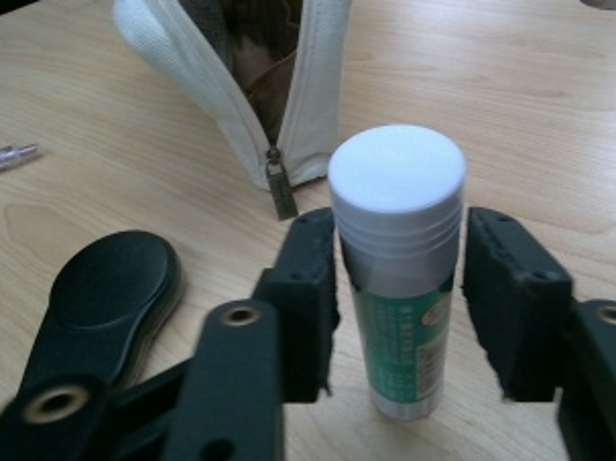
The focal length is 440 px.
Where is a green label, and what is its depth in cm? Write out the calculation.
Position in the image: (403, 323)
Edges: (365, 346), (446, 337)
Size in pixels = sqrt((446 - 365)**2 + (346 - 337)**2) = 81 px
True size ~ 1.7 cm
Distance = focal length * true size / size in pixels = 440 * 1.7 / 81 = 9.2 cm
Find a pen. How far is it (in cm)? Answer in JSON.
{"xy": [5, 159], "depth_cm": 25.8}
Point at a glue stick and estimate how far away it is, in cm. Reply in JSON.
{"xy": [397, 167], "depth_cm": 7.1}
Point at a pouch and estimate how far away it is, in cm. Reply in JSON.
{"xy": [220, 29], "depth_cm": 25.2}
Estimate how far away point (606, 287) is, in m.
0.170
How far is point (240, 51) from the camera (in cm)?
34.1
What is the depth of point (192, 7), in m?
0.242
